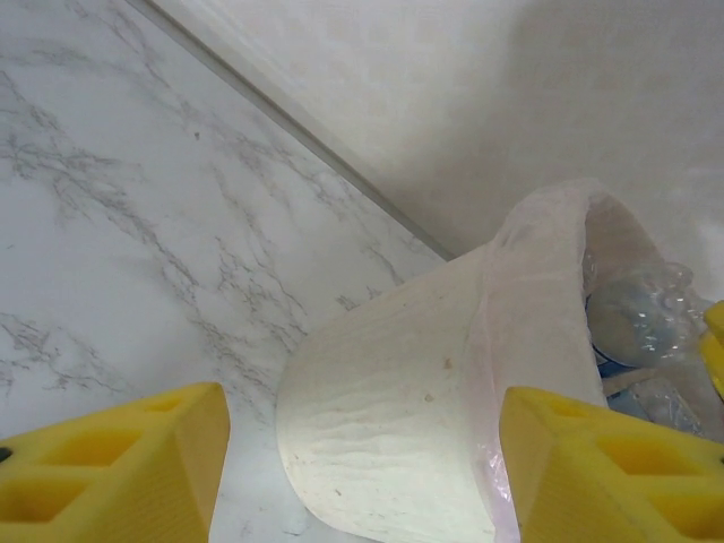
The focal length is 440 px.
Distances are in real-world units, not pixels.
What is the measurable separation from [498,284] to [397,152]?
1.234 ft

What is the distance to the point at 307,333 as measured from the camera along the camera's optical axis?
468 mm

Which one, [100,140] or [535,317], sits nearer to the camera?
[535,317]

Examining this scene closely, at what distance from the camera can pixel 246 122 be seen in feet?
1.651

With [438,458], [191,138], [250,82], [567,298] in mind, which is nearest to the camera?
[567,298]

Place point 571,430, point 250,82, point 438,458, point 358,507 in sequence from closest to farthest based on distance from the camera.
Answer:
point 571,430, point 438,458, point 358,507, point 250,82

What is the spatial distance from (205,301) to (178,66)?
0.256 meters

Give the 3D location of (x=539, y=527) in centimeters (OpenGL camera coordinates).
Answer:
(3.1, -4.5, -7.7)

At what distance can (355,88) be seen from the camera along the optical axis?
51.9 centimetres

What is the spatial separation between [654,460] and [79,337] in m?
0.362

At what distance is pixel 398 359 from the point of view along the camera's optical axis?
0.974ft

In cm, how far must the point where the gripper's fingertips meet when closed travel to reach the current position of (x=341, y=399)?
25.2

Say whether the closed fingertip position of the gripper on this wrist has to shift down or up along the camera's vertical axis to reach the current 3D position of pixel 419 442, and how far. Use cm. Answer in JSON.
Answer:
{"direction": "down", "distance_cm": 7.7}

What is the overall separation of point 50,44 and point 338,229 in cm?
32.9

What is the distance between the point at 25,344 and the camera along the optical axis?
0.993ft

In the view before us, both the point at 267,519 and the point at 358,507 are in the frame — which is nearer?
the point at 358,507

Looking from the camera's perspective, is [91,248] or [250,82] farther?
[250,82]

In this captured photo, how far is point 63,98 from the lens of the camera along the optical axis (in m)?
0.373

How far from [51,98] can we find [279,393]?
32.1 cm

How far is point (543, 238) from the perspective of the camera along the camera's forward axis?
239mm

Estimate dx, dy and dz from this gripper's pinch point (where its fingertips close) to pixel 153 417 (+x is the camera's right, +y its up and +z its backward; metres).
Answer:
(-0.036, 0.004, 0.020)

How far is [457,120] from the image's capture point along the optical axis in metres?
0.527

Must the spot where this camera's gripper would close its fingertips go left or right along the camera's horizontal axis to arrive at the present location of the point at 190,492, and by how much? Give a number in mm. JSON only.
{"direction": "left", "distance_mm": 31}

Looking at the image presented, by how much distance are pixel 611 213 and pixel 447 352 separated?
0.587 feet

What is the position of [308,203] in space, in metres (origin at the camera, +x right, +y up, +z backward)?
(-0.062, 0.079, -0.529)

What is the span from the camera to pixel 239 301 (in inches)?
16.74

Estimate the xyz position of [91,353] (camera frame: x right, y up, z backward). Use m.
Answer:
(-0.201, -0.063, -0.327)
